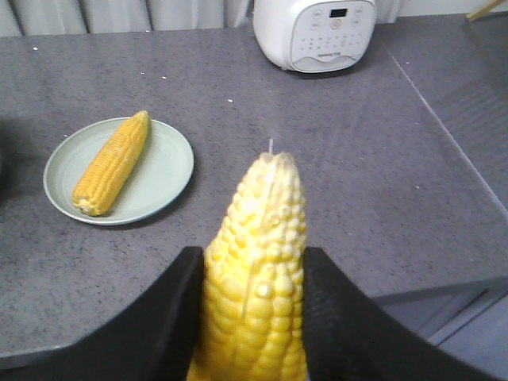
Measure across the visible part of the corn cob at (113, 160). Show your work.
True span ≈ 4.7 cm
Endpoints: (99, 152), (130, 171)
Span in the image = √((130 − 99)² + (171 − 152)²) = 36 px
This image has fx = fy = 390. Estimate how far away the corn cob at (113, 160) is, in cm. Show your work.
Distance from the camera = focal length × true span / span in the image = 390 × 4.7 / 36 = 50.9 cm
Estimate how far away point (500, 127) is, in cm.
68.8
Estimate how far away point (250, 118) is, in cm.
67.0
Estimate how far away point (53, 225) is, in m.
0.511
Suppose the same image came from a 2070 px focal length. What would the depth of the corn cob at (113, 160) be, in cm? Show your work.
Distance from the camera = focal length × true span / span in the image = 2070 × 4.7 / 36 = 270.2 cm
